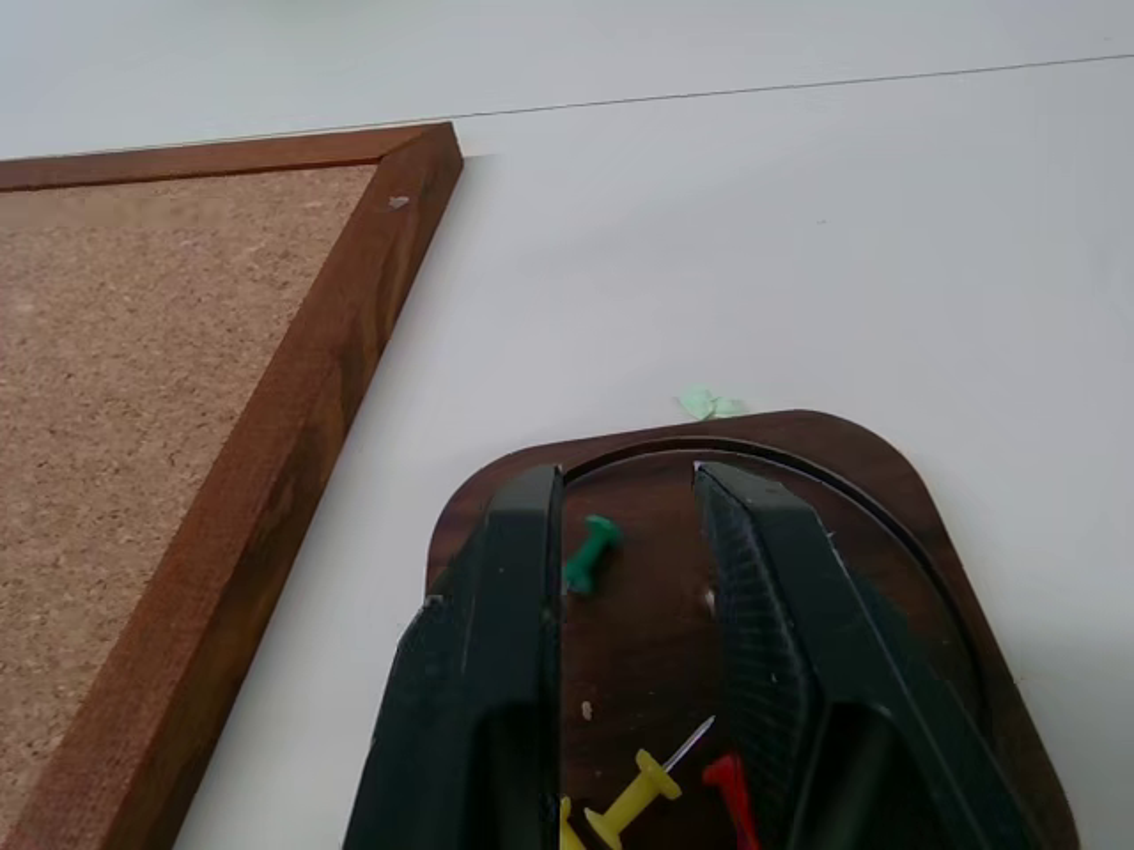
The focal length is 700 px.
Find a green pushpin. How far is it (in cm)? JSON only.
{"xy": [590, 553], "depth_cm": 12.7}
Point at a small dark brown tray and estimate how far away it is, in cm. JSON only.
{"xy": [886, 479], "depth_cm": 12.8}
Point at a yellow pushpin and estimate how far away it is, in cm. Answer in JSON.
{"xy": [644, 795], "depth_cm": 10.4}
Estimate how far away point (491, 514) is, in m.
0.081
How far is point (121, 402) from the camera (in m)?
0.170
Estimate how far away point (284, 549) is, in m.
0.144
